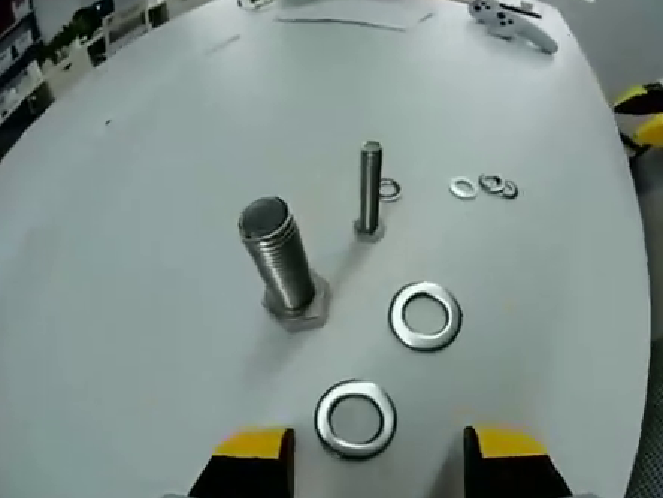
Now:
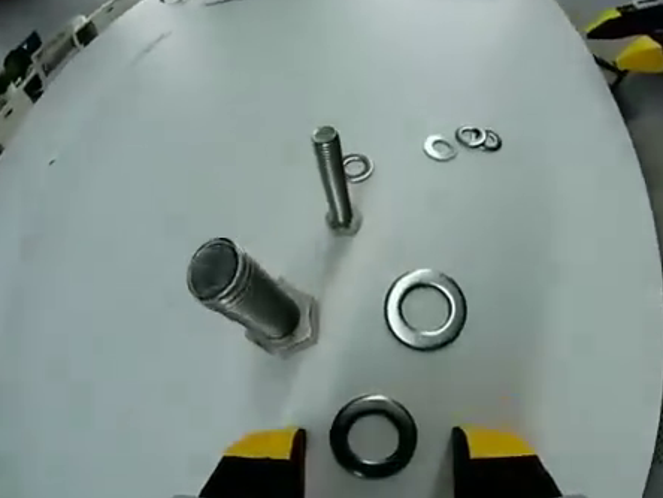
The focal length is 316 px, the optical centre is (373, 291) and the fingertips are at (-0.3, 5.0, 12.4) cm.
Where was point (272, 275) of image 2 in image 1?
[303, 246]
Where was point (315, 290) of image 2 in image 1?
[331, 281]
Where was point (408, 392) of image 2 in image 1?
[398, 385]
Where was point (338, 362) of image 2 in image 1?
[339, 346]
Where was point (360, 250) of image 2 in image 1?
[378, 256]
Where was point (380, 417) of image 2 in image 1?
[364, 402]
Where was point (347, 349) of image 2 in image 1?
[349, 336]
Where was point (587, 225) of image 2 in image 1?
[585, 273]
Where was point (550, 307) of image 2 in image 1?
[539, 337]
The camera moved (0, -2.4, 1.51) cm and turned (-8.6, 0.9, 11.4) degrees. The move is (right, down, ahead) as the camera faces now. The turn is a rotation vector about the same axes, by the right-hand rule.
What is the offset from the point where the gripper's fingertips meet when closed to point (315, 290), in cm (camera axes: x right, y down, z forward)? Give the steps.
Match in image 1: (331, 281)
Lens distortion: small
Corrected for the turn = (331, 281) rotated by (8.6, -0.9, -11.4) degrees = (319, 242)
Shift in y = 242 - 290 = -48 px
Pixels from centre = 242 - 291 = -49 px
Depth = (focal length · move down - pixels from centre · move ahead) / shift = (316 · (-2.4) - (-49) · 1.51) / (-48) = (-758.4 - (-73.99)) / (-48) = -684.41 / (-48) = 14.3 cm
Right of the camera = (x - centre x) · depth / focal length = (315 - 373) · 14.3 / 316 = -2.6 cm
Down from the camera = (y - centre y) · depth / focal length = (290 - 291) · 14.3 / 316 = 0.0 cm
From the fingertips = (right, down, depth) - fingertips = (-2.6, 0.0, 14.3) - (-0.3, 5.0, 12.4) = (-2.3, -5.0, 1.9) cm
Would closing now pinch that exact spot? no
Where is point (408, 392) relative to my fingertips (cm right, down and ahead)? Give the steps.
Match in image 1: (398, 385)
Lens distortion: small
Corrected for the turn = (398, 385) rotated by (8.6, -0.9, -11.4) degrees = (405, 329)
Shift in y = 329 - 392 = -63 px
Pixels from centre = 329 - 291 = 38 px
Depth = (focal length · move down - pixels from centre · move ahead) / shift = (316 · (-2.4) - 38 · 1.51) / (-63) = (-758.4 - 57.38) / (-63) = -815.78 / (-63) = 12.9 cm
Right of the camera ≈ 1.5 cm
Down from the camera ≈ 4.3 cm
From the fingertips = (right, down, depth) - fingertips = (1.5, 4.3, 12.9) - (-0.3, 5.0, 12.4) = (1.8, -0.7, 0.5) cm
Would closing now pinch that exact spot? yes
